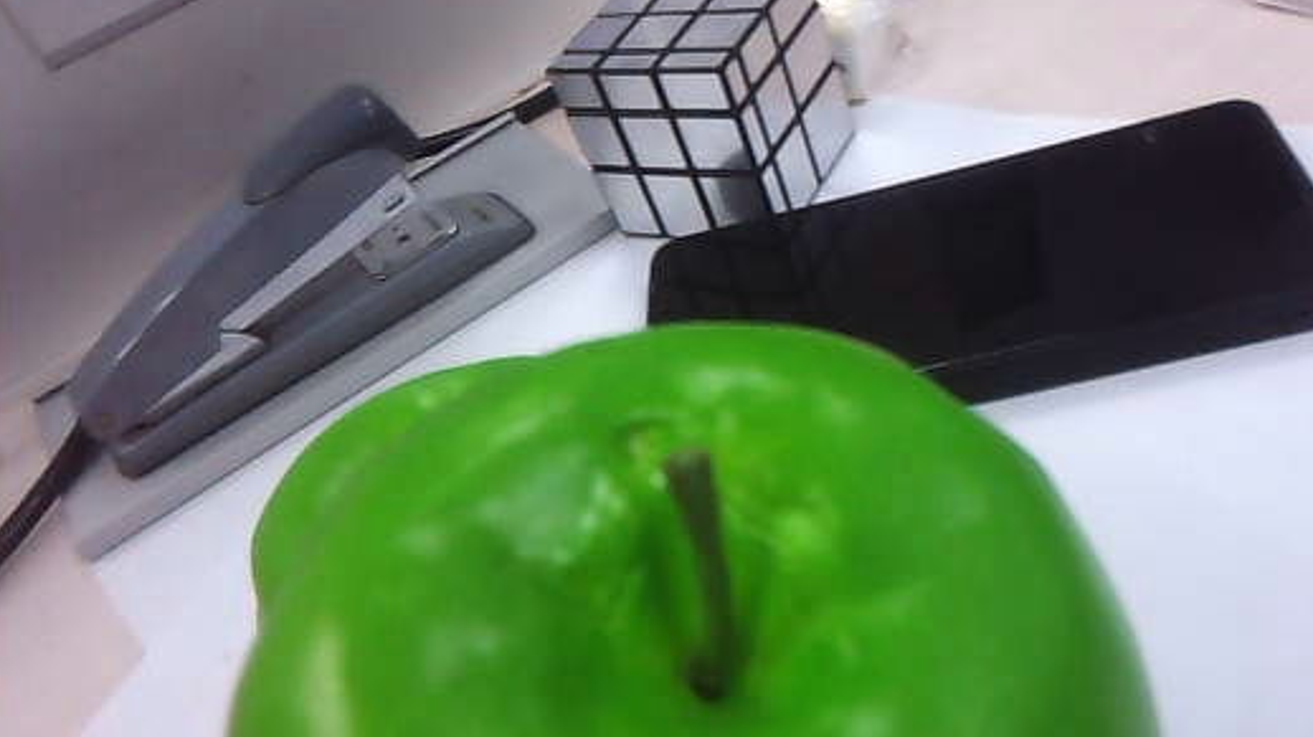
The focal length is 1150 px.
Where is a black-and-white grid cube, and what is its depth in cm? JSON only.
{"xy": [698, 89], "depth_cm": 29.7}
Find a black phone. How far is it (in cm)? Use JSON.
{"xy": [1172, 236], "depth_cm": 27.1}
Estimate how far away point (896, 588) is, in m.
0.085
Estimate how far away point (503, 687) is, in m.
0.077
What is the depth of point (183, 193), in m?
0.380
